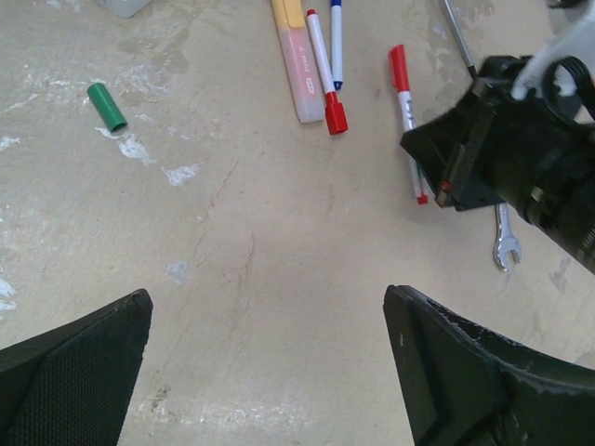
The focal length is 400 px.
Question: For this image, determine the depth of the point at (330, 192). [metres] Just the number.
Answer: 0.337

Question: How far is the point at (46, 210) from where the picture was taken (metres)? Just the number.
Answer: 0.254

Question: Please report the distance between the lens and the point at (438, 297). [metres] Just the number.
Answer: 0.378

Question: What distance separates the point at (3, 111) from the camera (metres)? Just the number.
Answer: 0.247

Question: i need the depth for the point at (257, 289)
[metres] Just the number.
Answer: 0.307

